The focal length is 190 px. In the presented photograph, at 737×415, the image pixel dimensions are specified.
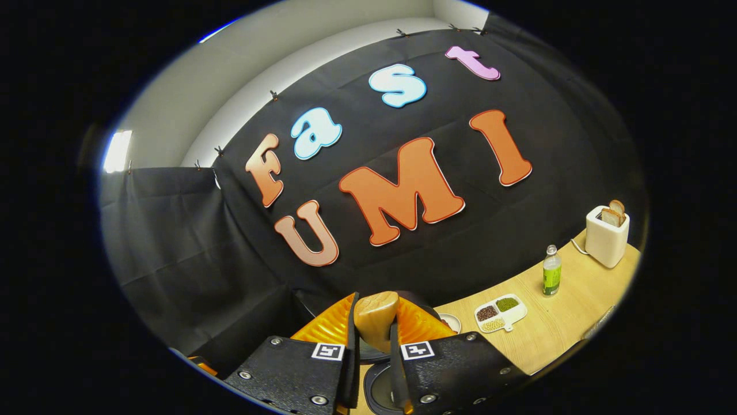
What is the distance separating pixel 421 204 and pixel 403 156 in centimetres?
19.4

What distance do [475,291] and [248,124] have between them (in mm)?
1458

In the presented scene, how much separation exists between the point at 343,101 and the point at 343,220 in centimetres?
53.7

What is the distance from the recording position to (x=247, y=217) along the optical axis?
0.85m

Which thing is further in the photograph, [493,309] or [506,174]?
[506,174]

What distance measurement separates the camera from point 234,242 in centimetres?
78.0

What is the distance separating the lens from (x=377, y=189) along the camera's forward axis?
62.7 cm

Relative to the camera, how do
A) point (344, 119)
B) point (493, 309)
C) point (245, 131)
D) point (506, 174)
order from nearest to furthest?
point (493, 309)
point (506, 174)
point (344, 119)
point (245, 131)

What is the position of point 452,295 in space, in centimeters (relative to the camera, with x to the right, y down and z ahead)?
(34.6, 39.7, 64.3)

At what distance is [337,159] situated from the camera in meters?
0.65

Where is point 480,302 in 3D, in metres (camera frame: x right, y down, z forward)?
(0.412, 0.386, 0.518)

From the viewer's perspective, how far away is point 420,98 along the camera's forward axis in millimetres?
529

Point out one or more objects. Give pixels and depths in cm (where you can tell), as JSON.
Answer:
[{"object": "green bottle", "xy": [551, 270]}, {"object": "cooker", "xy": [377, 392]}, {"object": "spoon handle", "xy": [377, 320], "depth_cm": 8.4}, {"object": "white toaster", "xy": [606, 236]}]

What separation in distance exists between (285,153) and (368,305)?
0.80 meters

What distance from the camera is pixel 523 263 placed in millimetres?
534

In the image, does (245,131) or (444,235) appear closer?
(444,235)

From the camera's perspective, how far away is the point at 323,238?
2.440 feet

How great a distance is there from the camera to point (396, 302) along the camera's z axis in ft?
0.30
